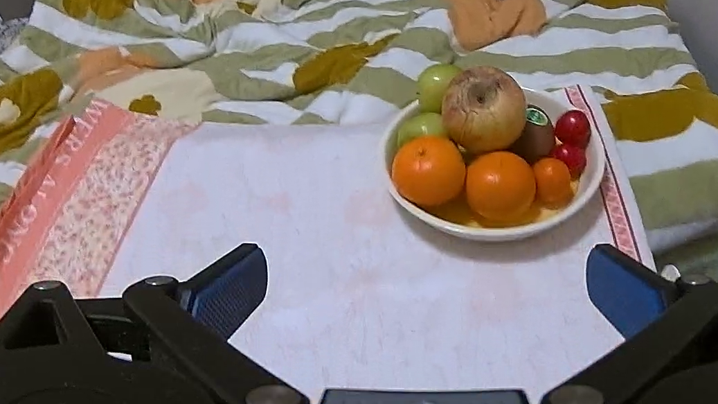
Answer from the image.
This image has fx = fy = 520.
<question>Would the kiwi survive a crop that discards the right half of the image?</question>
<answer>no</answer>
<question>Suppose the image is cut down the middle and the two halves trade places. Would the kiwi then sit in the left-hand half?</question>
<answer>yes</answer>
